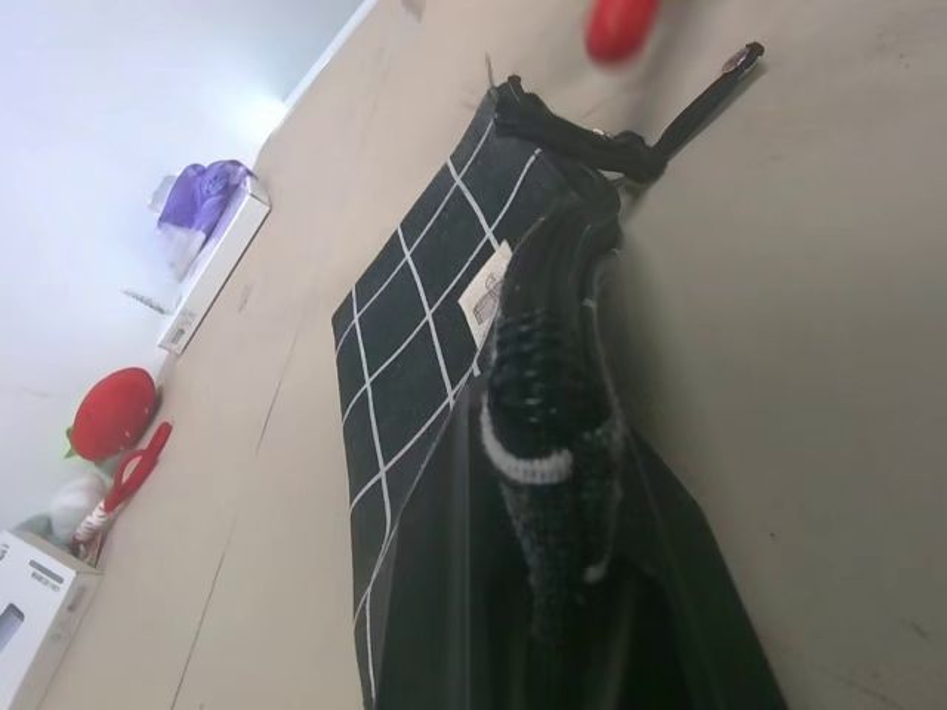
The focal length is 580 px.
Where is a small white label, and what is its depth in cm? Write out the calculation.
Location: (478, 302)
Endpoints: (469, 325), (505, 242)
Apparent size = sqrt((505 - 469)^2 + (325 - 242)^2) = 90 px
Actual size ≈ 2.4 cm
Depth = focal length * actual size / apparent size = 580 * 2.4 / 90 = 15.5 cm
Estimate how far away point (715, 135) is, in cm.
13.4
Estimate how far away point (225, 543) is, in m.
0.26
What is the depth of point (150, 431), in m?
0.51
